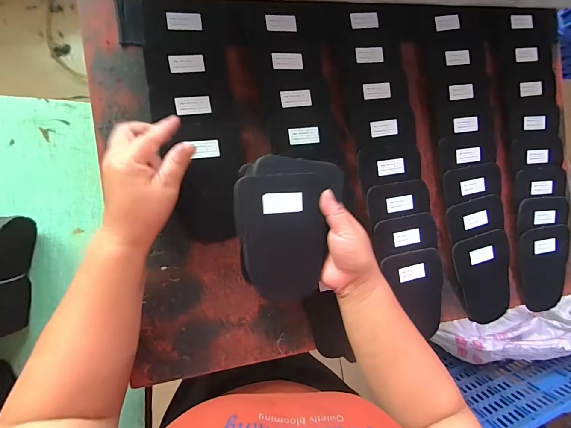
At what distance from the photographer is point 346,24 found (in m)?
0.444

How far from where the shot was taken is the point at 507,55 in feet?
1.548

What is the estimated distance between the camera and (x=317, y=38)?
438 millimetres

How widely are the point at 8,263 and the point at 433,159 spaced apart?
23.08 inches

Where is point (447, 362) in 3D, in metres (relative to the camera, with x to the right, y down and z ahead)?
(0.572, 0.523, 1.075)

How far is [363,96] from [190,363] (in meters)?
0.427

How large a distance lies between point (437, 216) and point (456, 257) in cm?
6.9

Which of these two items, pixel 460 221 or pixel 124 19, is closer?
pixel 124 19

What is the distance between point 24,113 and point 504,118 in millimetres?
699

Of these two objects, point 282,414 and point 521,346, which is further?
point 521,346

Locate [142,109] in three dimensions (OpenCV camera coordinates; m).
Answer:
(-0.175, -0.130, 0.423)

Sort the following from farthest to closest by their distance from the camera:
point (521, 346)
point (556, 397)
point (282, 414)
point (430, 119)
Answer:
point (521, 346) > point (556, 397) > point (430, 119) > point (282, 414)

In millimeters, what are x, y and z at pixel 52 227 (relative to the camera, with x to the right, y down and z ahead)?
(-323, 19, 493)

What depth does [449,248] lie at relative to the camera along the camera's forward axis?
0.466 meters

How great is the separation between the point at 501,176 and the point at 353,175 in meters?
0.239

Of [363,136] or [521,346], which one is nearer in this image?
[363,136]

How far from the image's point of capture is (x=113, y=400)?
350 mm

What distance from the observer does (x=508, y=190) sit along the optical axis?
470mm

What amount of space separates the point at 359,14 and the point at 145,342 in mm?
525

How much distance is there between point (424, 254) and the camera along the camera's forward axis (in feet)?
1.479

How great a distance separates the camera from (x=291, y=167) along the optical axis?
36.2cm

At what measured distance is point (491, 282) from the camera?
472 mm

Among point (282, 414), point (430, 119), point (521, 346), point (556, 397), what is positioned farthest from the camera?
point (521, 346)
